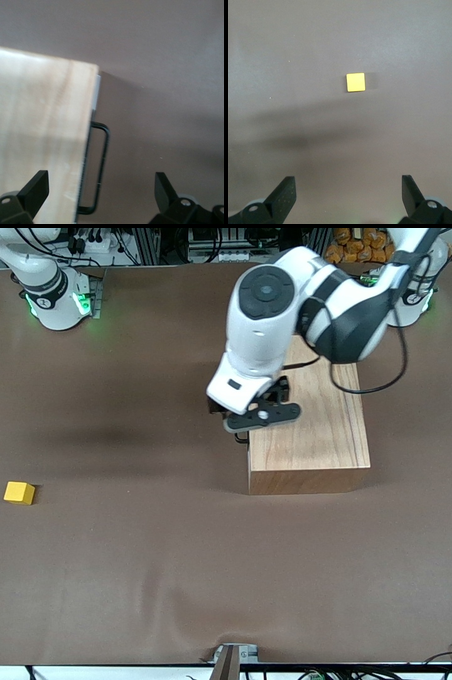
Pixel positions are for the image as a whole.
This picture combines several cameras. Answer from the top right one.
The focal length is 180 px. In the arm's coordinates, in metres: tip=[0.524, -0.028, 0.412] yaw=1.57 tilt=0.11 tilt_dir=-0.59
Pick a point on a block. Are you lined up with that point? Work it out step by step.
Block: at (355, 82)
Going straight down, the gripper lands at: (364, 103)
Gap right in the picture ≈ -0.024 m
Gap up in the picture ≈ 0.069 m
Picture right, in the arm's axes = (cos(yaw), sin(yaw)) = (cos(1.57), sin(1.57)) = (0.001, 1.000)
Picture up, in the arm's axes = (-sin(yaw), cos(yaw)) = (-1.000, 0.001)
Move = gap right × picture right + gap up × picture up = -0.024 × (0.001, 1.000) + 0.069 × (-1.000, 0.001) = (-0.069, -0.024) m
Target = tip + move = (0.524, -0.028) + (-0.069, -0.024) = (0.455, -0.052) m
Distance to move = √((-0.069)² + (-0.024)²) = 0.073 m
Lined up (within 0.02 m)? 0.073 ≥ 0.02, so no
